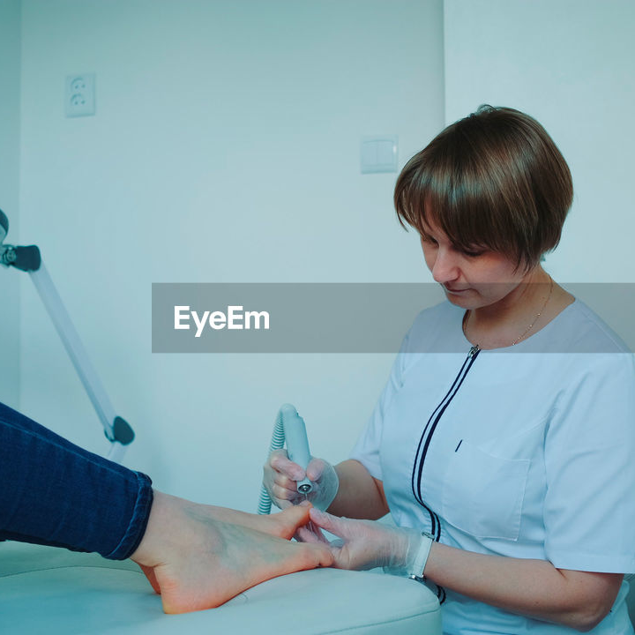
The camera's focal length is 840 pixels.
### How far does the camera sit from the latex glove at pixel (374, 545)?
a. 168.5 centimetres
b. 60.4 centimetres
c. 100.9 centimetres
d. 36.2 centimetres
c

